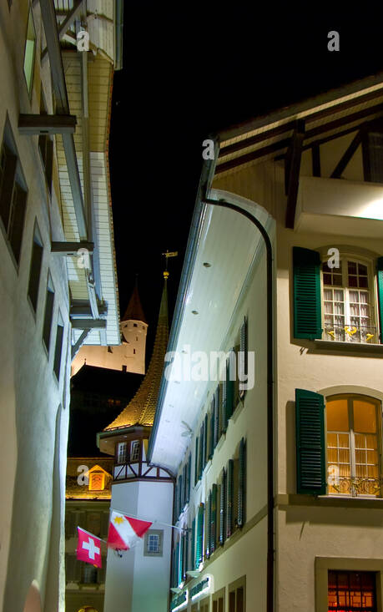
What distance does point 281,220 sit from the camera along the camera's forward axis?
16705 mm

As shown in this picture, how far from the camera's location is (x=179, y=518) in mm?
34914

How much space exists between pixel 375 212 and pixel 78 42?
865cm

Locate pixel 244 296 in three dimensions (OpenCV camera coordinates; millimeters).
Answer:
(1359, -209, 19469)

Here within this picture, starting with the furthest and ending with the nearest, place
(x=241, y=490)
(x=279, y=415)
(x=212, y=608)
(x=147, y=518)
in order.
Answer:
(x=147, y=518), (x=212, y=608), (x=241, y=490), (x=279, y=415)

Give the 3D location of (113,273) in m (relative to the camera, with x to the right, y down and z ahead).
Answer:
(-2.72, -1.08, 26.90)

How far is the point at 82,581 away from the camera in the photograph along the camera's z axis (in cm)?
5314

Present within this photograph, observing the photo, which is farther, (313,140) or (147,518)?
(147,518)

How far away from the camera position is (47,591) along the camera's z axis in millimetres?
22139

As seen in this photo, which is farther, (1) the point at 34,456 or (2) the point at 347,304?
(1) the point at 34,456

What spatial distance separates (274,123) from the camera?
1637 centimetres

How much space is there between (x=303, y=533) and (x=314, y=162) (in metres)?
8.19

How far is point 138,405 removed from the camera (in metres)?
47.6

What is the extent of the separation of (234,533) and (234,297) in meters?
6.29

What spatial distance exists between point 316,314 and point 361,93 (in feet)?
16.1

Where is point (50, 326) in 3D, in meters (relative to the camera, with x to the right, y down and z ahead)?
(-4.05, 0.60, 22.08)

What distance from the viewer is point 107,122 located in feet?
76.0

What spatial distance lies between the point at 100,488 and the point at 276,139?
4588cm

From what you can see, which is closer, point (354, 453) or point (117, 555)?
point (354, 453)

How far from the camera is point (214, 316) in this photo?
22096 mm

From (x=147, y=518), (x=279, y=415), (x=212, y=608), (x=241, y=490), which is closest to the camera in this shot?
(x=279, y=415)

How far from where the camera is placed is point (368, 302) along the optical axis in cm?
1658

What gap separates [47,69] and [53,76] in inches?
172
